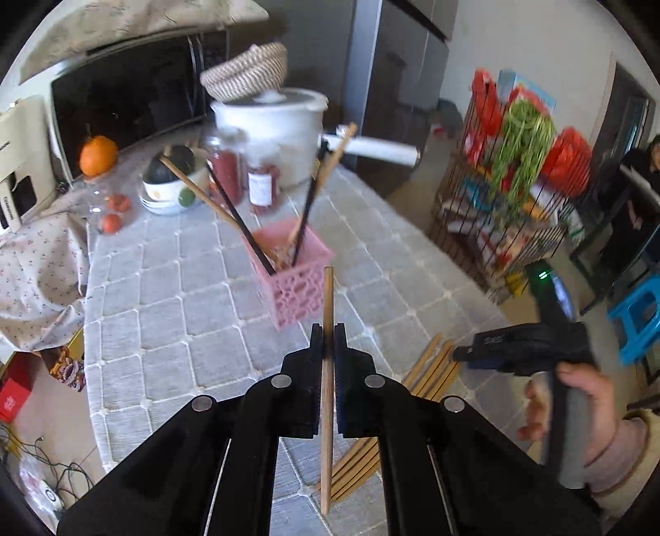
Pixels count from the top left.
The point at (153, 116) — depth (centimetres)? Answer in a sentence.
From the viewpoint of this photo, the point at (153, 116) is 39.7 cm away.
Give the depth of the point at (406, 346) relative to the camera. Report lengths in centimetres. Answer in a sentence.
The camera sees the point at (406, 346) at a depth of 29.9 cm.
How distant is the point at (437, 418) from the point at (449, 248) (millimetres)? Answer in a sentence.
The point at (449, 248) and the point at (437, 418) sit about 675 mm from each other.
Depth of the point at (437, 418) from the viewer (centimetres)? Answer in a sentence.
The point at (437, 418) has a depth from the camera of 6.1 cm.
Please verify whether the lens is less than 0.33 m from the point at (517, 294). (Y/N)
N
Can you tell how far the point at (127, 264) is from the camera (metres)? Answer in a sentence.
The camera is separated from the point at (127, 264) by 0.331 m.
